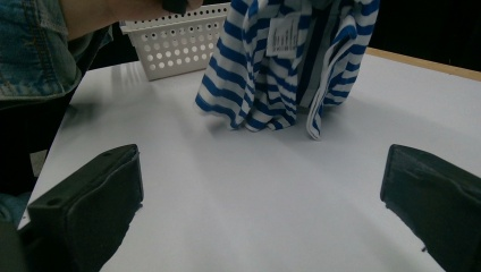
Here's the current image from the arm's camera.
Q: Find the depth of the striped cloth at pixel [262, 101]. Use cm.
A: 24.8 cm.
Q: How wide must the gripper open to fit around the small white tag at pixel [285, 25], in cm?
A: 2.3 cm.
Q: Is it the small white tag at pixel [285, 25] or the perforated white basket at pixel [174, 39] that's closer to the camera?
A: The small white tag.
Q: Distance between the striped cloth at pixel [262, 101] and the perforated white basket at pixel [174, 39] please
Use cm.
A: 23.0 cm.
